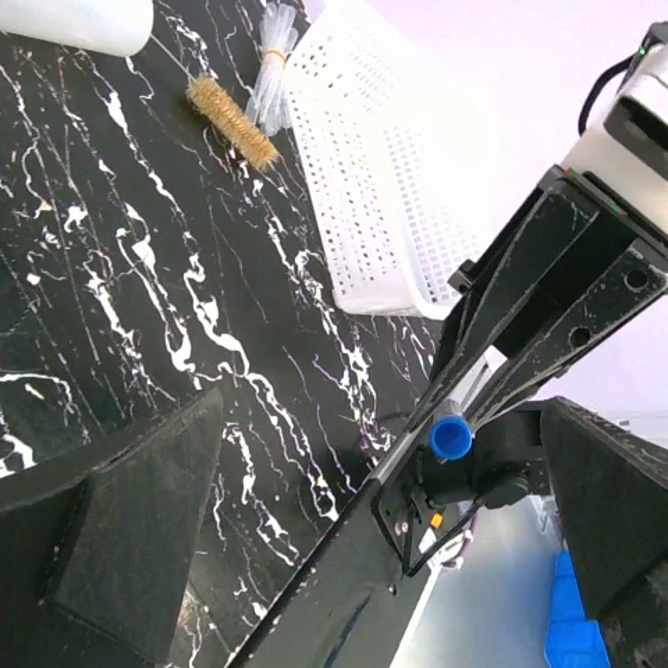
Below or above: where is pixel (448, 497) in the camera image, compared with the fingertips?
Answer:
below
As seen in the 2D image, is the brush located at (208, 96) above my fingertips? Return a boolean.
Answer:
true
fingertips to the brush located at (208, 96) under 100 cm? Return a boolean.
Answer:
true
